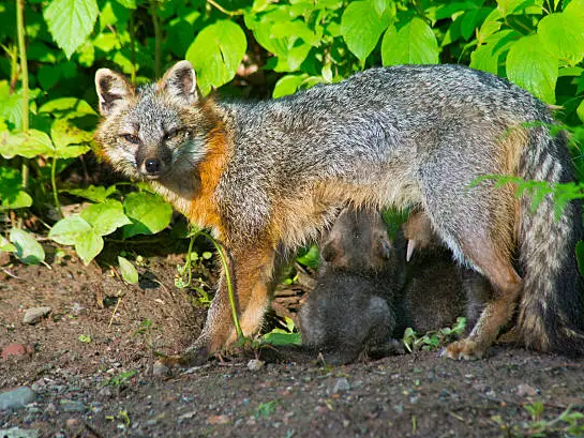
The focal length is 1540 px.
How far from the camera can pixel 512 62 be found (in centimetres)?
1197

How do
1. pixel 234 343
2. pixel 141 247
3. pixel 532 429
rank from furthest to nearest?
pixel 141 247 > pixel 234 343 > pixel 532 429

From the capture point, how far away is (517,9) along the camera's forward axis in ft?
41.4

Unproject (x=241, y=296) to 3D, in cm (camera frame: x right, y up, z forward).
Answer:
(-45, -69, 1381)

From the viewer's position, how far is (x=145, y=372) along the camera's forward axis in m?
12.2

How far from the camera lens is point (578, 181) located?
12863mm

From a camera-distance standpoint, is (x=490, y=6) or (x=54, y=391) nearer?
(x=54, y=391)

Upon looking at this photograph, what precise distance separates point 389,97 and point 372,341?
7.52 ft

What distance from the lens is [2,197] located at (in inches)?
643

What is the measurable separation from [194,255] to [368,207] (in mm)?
3443

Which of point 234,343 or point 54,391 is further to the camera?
point 234,343

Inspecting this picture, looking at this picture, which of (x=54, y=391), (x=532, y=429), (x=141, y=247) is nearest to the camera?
(x=532, y=429)

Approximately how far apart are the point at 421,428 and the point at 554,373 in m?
2.18

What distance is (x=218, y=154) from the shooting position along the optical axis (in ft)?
46.9

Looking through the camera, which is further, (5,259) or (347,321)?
(5,259)

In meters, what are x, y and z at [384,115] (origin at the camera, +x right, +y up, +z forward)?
(0.79, 0.90, 13.30)

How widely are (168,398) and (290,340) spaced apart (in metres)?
3.13

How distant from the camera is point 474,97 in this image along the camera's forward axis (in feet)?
41.6

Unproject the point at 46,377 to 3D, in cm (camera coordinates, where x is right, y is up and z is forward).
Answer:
(-197, -127, 1239)

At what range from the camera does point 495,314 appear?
12255 millimetres

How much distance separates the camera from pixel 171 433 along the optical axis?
962 centimetres

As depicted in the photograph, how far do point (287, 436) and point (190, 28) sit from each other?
8663 mm

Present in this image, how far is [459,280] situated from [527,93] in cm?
186
